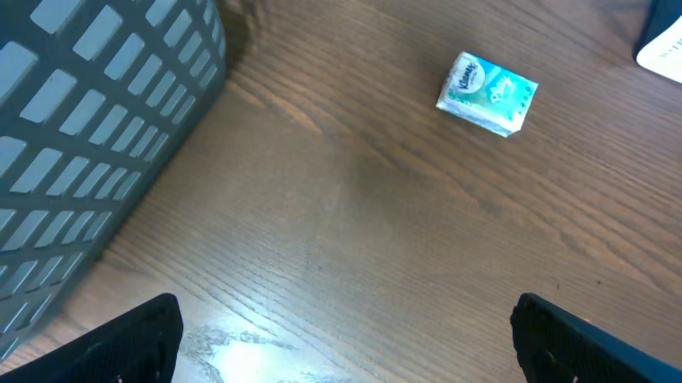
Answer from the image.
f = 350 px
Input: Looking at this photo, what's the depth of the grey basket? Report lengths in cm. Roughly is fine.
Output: The depth is 18 centimetres.
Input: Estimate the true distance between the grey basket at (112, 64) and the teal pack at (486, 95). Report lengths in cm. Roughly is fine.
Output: Somewhere around 28 centimetres.
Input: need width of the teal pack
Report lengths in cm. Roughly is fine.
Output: 5 centimetres, roughly.
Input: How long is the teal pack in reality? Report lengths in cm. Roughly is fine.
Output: My estimate is 8 centimetres.
